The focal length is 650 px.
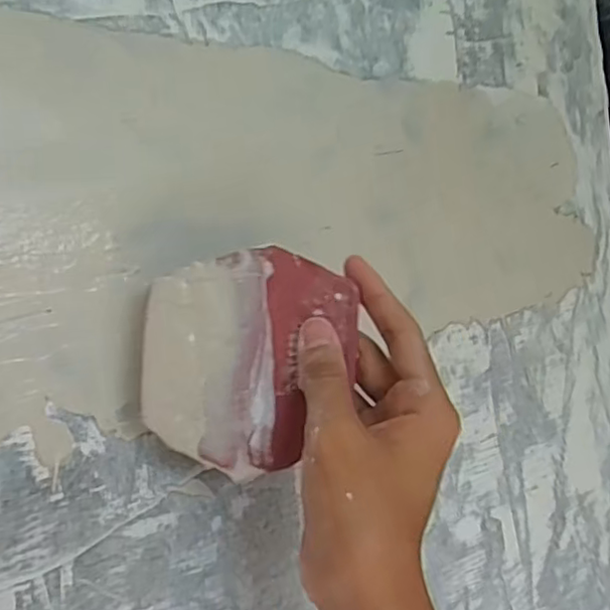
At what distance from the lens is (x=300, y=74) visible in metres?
0.370

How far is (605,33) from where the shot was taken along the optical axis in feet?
1.813

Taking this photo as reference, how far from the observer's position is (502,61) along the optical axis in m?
0.473

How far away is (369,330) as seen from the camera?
1.009ft

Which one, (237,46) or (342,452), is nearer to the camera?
(342,452)

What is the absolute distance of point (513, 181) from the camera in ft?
1.566

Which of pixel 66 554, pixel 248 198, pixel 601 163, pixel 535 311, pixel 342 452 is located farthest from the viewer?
pixel 601 163

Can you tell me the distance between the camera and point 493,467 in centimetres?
44.0

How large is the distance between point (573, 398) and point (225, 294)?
12.64 inches

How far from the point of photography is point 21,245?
0.277 metres

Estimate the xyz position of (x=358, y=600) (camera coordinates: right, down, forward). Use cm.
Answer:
(2.0, 10.9, 23.9)

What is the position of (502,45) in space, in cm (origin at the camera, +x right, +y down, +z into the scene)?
(14.4, -18.8, 47.3)

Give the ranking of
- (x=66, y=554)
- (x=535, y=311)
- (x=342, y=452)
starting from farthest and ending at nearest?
(x=535, y=311), (x=66, y=554), (x=342, y=452)

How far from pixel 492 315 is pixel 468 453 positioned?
3.77 inches

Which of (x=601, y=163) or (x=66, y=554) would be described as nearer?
(x=66, y=554)

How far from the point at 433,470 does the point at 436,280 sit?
178 mm

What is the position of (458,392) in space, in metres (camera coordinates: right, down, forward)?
(0.101, 0.057, 0.429)

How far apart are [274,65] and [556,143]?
0.257 metres

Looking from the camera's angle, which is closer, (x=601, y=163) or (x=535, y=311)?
(x=535, y=311)

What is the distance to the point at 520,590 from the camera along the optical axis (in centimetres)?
44.6

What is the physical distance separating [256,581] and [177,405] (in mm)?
113

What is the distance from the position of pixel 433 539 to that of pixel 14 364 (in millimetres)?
270

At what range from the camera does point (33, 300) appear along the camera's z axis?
27.8 cm
